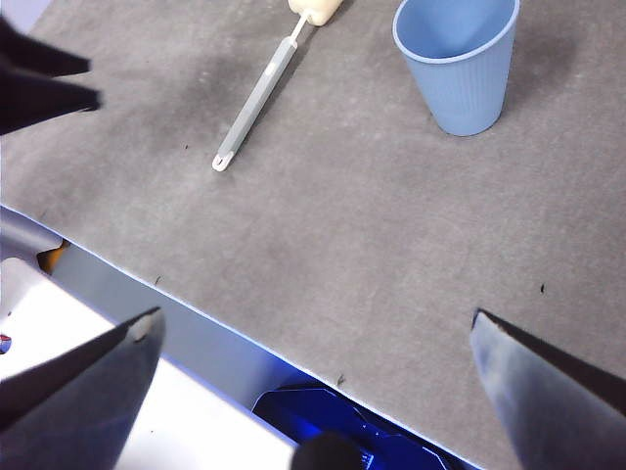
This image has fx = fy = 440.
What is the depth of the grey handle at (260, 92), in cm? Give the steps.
Actual size: about 16.4 cm
Edges: (216, 169), (292, 39)
Size in pixels = sqrt((292 - 216)^2 + (169 - 39)^2) = 151 px
Depth = focal length * actual size / size in pixels = 440 * 16.4 / 151 = 47.8 cm
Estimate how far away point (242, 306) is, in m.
0.400
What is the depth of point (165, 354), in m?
0.418
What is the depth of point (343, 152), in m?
0.423
